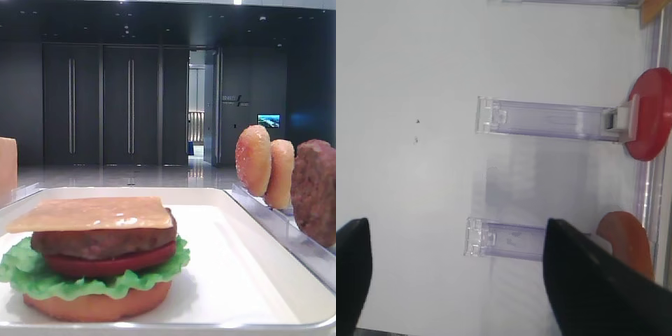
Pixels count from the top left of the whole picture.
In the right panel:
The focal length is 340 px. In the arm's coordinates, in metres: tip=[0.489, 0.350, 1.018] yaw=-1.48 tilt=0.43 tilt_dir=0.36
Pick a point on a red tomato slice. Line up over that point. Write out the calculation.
Red tomato slice: pixel (652, 111)
Going straight down, the gripper lands at: (481, 187)
Error right in the image: about 0.142 m
Error up in the image: about 0.065 m
Image right, in the arm's axes = (cos(yaw), sin(yaw)) = (cos(-1.48), sin(-1.48)) = (0.091, -0.996)
Image up, in the arm's axes = (-sin(yaw), cos(yaw)) = (0.996, 0.091)
Move = error right * image right + error up * image up = 0.142 * (0.091, -0.996) + 0.065 * (0.996, 0.091) = (0.078, -0.136) m
Target = tip + move = (0.489, 0.350) + (0.078, -0.136) = (0.567, 0.214) m
Distance to move = sqrt(0.078^2 + (-0.136)^2) = 0.157 m
Lined up already (within 0.02 m)? 0.157 >= 0.02, so no
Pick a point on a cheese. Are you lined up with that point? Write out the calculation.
Cheese: pixel (652, 11)
Going straight down, the gripper lands at: (481, 187)
Error right in the image: about 0.162 m
Error up in the image: about 0.165 m
Image right, in the arm's axes = (cos(yaw), sin(yaw)) = (cos(-1.48), sin(-1.48)) = (0.091, -0.996)
Image up, in the arm's axes = (-sin(yaw), cos(yaw)) = (0.996, 0.091)
Move = error right * image right + error up * image up = 0.162 * (0.091, -0.996) + 0.165 * (0.996, 0.091) = (0.179, -0.146) m
Target = tip + move = (0.489, 0.350) + (0.179, -0.146) = (0.668, 0.204) m
Distance to move = sqrt(0.179^2 + (-0.146)^2) = 0.231 m
Lined up (within 0.02 m)? 0.231 >= 0.02, so no
